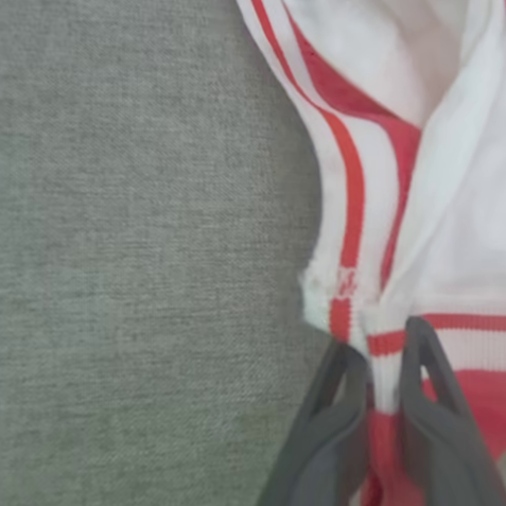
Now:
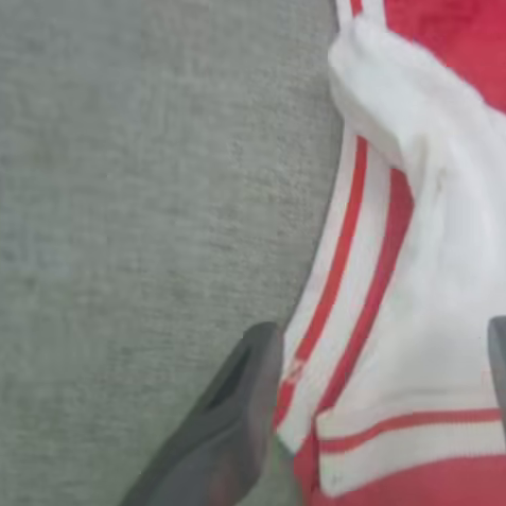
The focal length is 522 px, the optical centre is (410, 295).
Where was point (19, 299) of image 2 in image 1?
out of view
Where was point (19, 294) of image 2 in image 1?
out of view
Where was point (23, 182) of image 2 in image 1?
out of view
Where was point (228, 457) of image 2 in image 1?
on the gripper
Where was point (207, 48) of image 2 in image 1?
[135, 403]
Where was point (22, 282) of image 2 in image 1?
out of view
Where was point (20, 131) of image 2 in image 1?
out of view
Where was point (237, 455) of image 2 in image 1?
on the gripper
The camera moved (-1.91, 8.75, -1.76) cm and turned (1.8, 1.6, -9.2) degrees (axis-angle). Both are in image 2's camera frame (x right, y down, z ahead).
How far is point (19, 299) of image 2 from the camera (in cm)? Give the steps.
In image 1: out of view, so can't triangulate
Estimated depth: about 11.4 cm
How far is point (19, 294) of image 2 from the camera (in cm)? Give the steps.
In image 1: out of view, so can't triangulate
Estimated depth: about 11.5 cm
